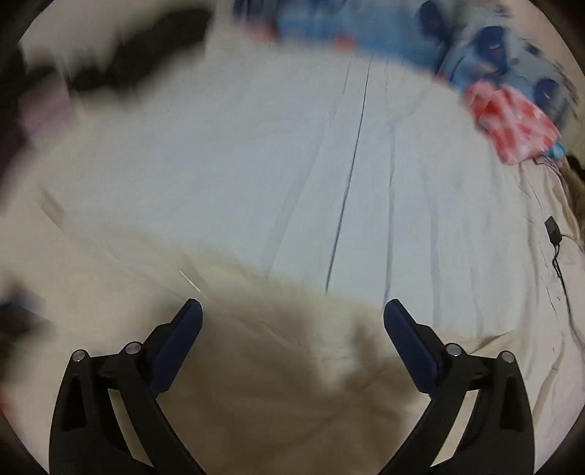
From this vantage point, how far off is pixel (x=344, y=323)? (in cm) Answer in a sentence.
Pixel (x=344, y=323) has a depth from the camera of 16.5 cm.
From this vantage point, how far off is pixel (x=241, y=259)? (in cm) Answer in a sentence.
Pixel (x=241, y=259) has a depth from the camera of 19.3 cm.
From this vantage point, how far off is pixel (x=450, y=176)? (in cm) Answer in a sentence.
Pixel (x=450, y=176) has a depth from the camera of 27.5 cm.
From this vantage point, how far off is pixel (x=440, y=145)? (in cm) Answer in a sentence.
Pixel (x=440, y=145) has a depth from the camera of 33.2 cm.
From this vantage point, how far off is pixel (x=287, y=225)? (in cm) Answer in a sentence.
Pixel (x=287, y=225) has a depth from the camera of 21.2 cm.
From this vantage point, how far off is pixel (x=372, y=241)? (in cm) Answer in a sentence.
Pixel (x=372, y=241) has a depth from the camera of 20.5 cm.
